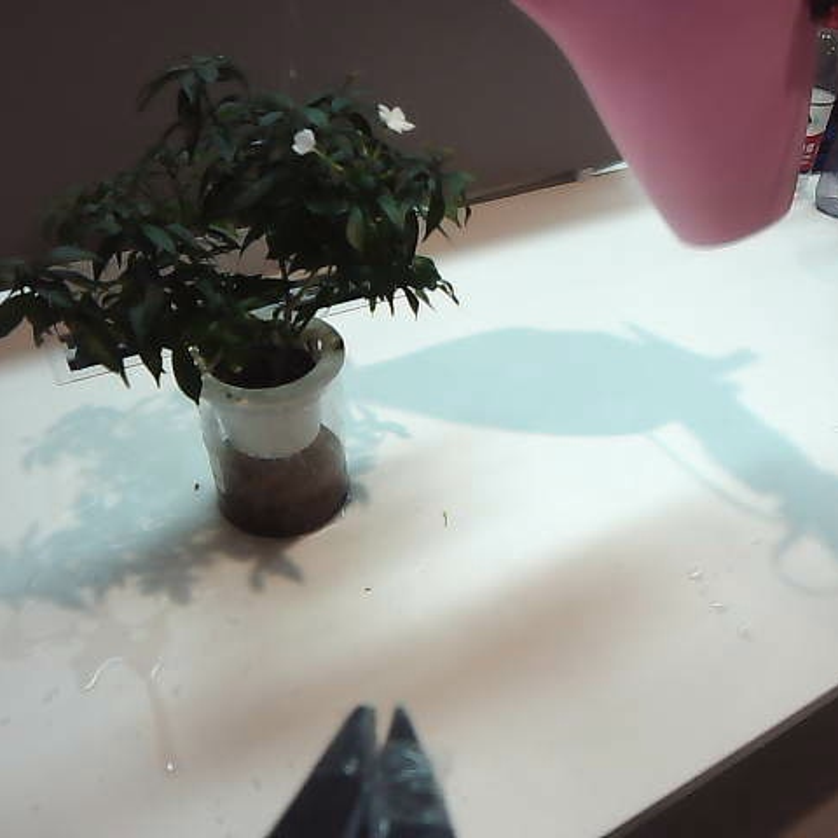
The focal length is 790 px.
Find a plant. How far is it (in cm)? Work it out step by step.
Pixel: (301, 182)
Edges: (190, 396), (280, 95)
Apparent size = √((280 − 190)² + (396 − 95)²) = 314 px
True size ≈ 16.8 cm
Distance = focal length × true size / apparent size = 790 × 16.8 / 314 = 42.3 cm
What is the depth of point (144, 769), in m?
0.467
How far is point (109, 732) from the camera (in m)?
0.482
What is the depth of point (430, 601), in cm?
56.4
